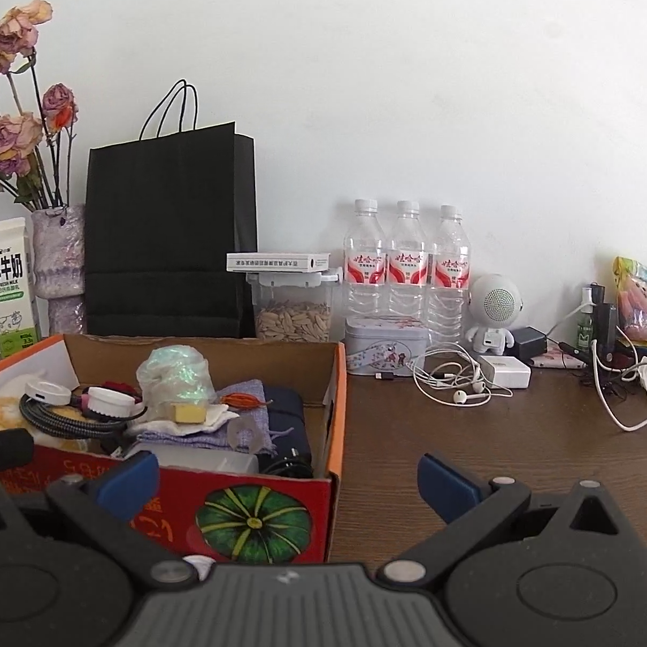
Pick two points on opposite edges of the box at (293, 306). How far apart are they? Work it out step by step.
True size ~ 10.4 cm
Edge pixels: (254, 309), (332, 304)
Apparent size = sqrt((332 - 254)**2 + (309 - 304)**2) = 78 px
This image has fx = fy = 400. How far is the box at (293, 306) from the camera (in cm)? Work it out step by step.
Depth = focal length * true size / apparent size = 400 * 10.4 / 78 = 53.3 cm
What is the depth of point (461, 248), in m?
0.519
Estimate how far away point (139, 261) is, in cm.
53.2
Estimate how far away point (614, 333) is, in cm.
48.6
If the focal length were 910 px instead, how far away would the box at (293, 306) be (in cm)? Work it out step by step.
Depth = focal length * true size / apparent size = 910 * 10.4 / 78 = 121.3 cm
